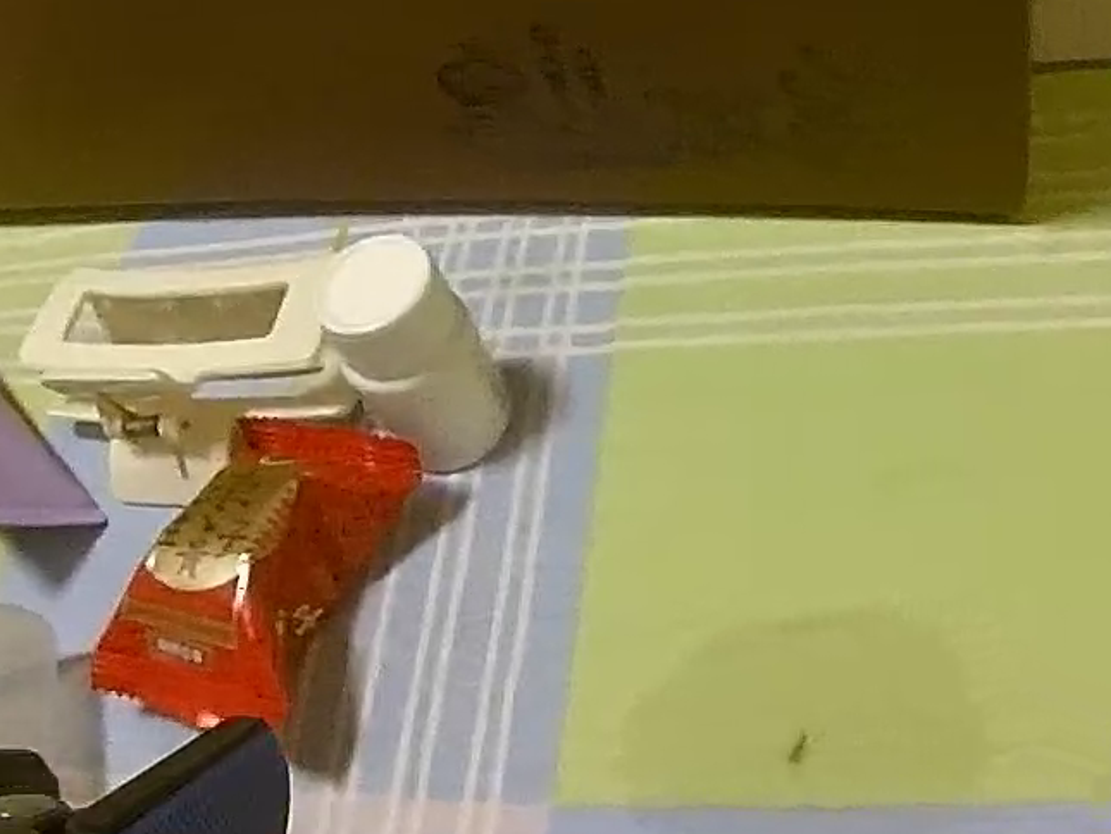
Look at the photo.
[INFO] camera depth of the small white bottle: 9.2 inches
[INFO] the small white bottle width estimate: 1.0 inches
